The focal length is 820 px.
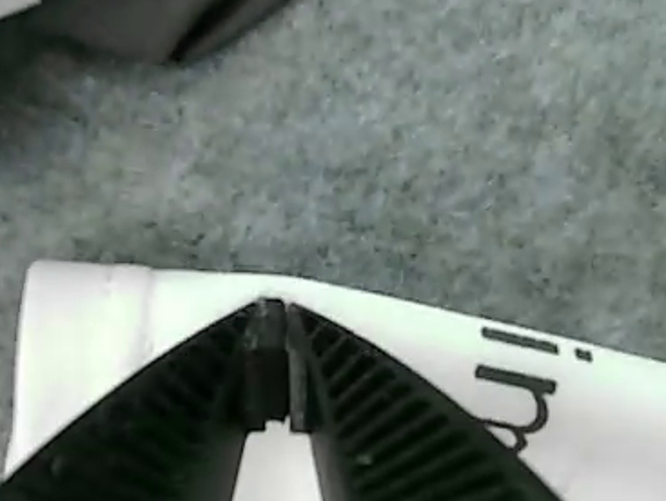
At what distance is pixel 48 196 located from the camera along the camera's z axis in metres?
0.127

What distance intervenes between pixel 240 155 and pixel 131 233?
21 millimetres

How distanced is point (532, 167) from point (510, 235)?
0.011 meters

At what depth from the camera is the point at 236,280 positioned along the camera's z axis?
12.9 centimetres

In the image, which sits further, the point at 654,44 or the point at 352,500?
the point at 654,44

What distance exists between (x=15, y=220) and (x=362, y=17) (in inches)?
2.44

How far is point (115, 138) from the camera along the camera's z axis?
0.409 ft

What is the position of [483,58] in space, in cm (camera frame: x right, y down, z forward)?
(2.3, -2.9, 12.4)

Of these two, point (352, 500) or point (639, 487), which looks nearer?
point (352, 500)

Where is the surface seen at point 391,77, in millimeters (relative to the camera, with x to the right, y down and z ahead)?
(9, -26, 124)

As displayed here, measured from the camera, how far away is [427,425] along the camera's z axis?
101mm

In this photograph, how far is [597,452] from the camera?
0.131 m

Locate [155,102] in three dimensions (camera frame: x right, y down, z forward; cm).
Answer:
(-2.7, -2.2, 12.4)

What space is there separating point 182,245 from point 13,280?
2.7cm

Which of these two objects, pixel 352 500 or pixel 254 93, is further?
pixel 254 93

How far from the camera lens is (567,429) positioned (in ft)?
0.428

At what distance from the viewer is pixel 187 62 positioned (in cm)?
11.9

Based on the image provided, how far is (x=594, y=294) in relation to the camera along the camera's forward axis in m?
0.134

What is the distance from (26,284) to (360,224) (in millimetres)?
52

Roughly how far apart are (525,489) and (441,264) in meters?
0.047

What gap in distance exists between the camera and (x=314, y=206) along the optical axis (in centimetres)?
12.9
